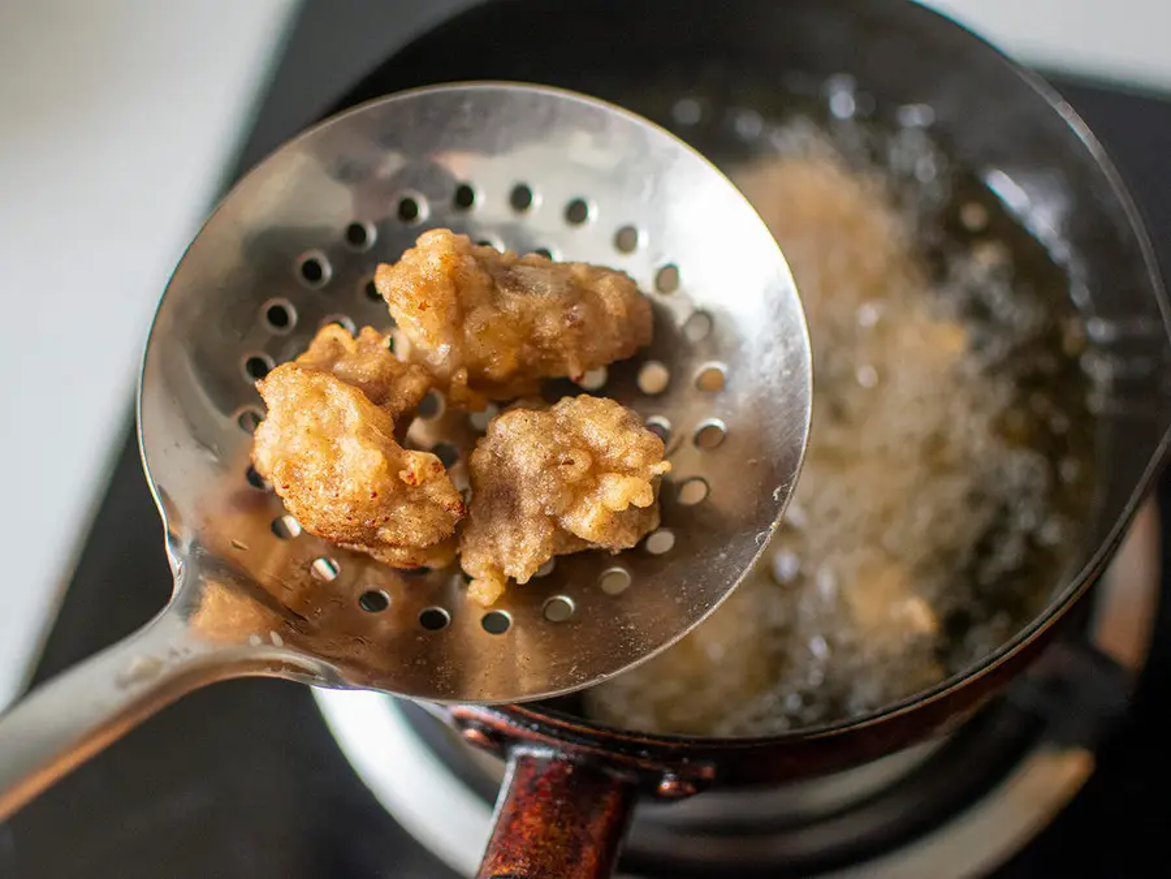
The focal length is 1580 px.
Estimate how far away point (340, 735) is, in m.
0.331
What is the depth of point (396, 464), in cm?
25.0
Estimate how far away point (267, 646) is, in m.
0.244
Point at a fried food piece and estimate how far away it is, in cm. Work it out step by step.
Position in the image: (508, 315)
Endpoints: (383, 297), (651, 334)
Span in the image = √((651 − 383)² + (334 − 297)²) = 271 px
Real span ≈ 4.6 cm
Distance from the camera = focal length × real span / span in the image = 1580 × 4.6 / 271 = 26.8 cm
